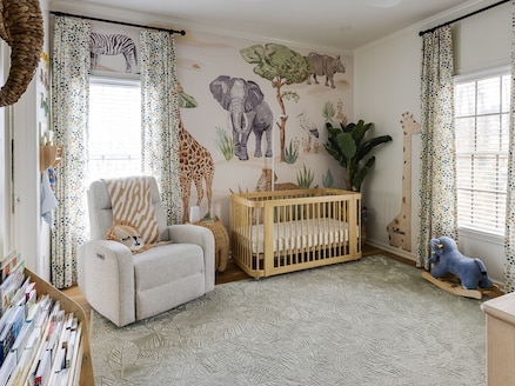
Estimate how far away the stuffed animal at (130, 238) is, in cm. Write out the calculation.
Edge pixels: (110, 228), (148, 248)
Actual size ~ 34.1 cm
Size in pixels = sqrt((148 - 110)**2 + (248 - 228)**2) = 43 px
Focal length ~ 350 px
Distance from the camera = focal length * actual size / size in pixels = 350 * 34.1 / 43 = 277.6 cm
